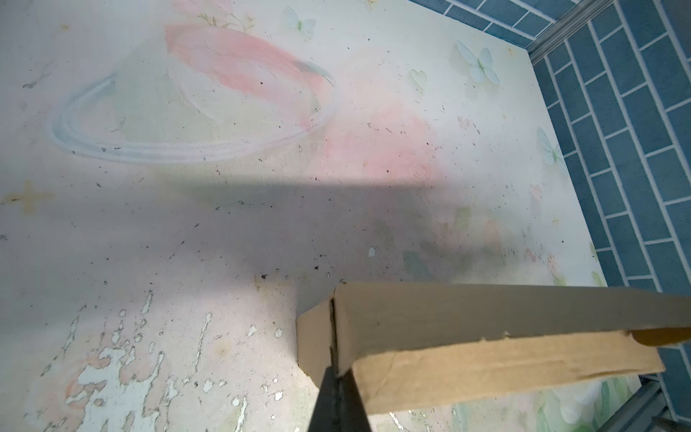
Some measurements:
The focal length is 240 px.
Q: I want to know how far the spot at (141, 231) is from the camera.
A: approx. 20.0 cm
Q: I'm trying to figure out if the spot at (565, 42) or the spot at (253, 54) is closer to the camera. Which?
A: the spot at (253, 54)
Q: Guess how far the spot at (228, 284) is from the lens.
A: approx. 21.7 cm
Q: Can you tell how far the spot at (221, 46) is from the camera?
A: approx. 26.4 cm
